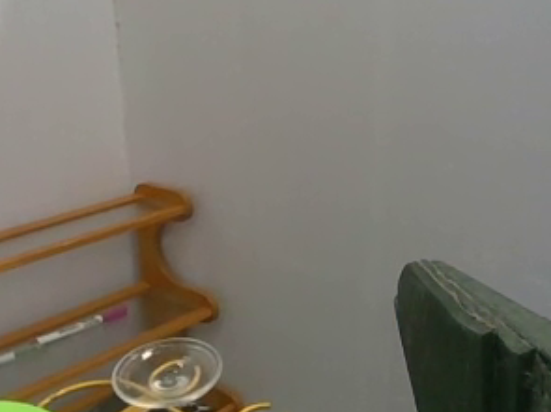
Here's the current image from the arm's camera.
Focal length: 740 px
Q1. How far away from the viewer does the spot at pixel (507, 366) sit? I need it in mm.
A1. 100

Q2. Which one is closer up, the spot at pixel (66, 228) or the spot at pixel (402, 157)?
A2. spot at pixel (402, 157)

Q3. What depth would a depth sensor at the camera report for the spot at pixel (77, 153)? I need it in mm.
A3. 943

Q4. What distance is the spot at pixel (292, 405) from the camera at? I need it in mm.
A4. 950

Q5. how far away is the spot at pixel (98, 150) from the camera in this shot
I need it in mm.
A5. 970

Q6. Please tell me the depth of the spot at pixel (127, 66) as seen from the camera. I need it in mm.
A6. 967

